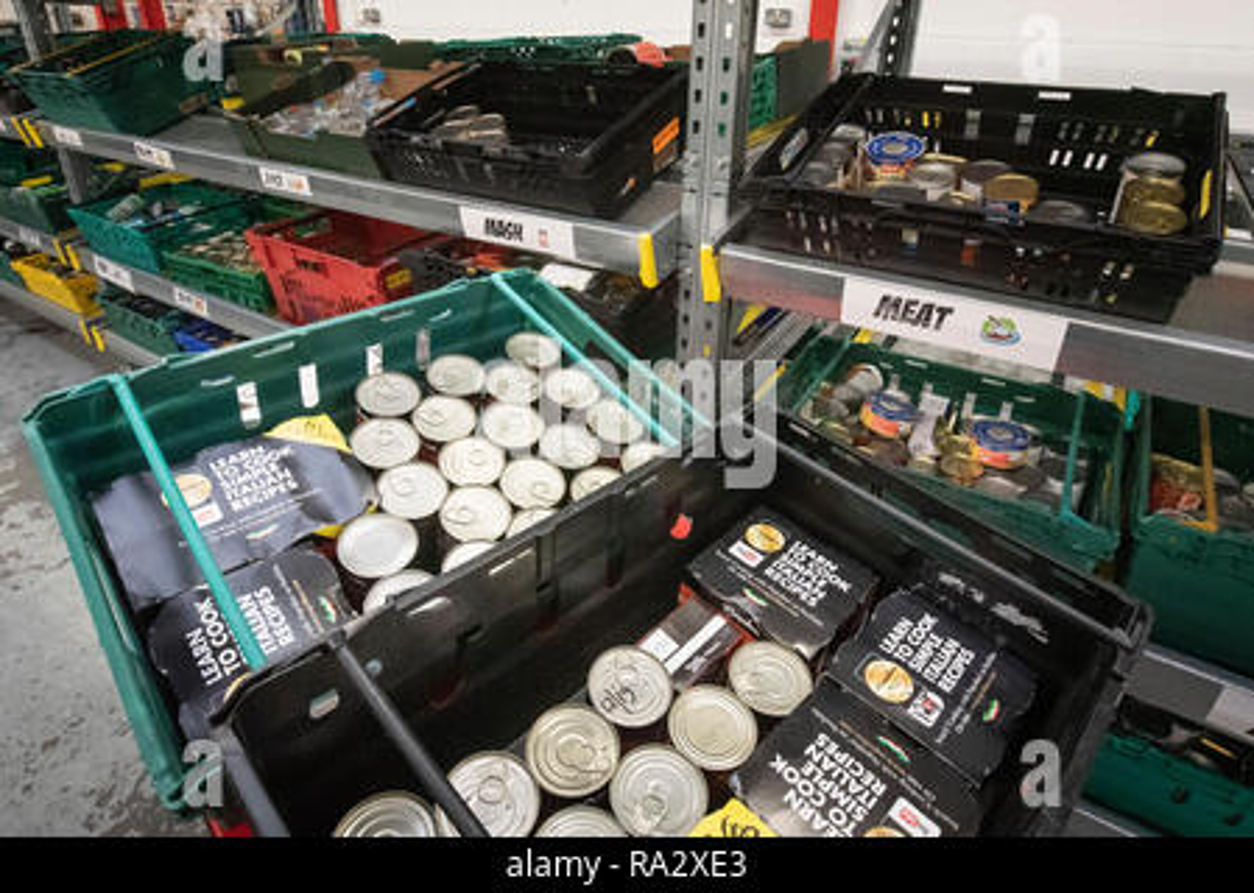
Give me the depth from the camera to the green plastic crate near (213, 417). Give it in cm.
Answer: The camera is separated from the green plastic crate near (213, 417) by 89 cm.
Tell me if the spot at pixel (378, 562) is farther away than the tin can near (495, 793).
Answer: Yes.
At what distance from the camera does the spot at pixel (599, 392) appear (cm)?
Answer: From the lens, the spot at pixel (599, 392) is about 100 cm away.
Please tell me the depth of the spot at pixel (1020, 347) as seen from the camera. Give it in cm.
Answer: From where the picture was taken, the spot at pixel (1020, 347) is about 72 cm away.
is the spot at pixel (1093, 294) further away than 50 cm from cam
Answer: Yes.
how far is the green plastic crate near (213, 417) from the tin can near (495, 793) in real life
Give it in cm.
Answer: The real-world distance between the tin can near (495, 793) and the green plastic crate near (213, 417) is approximately 51 cm.
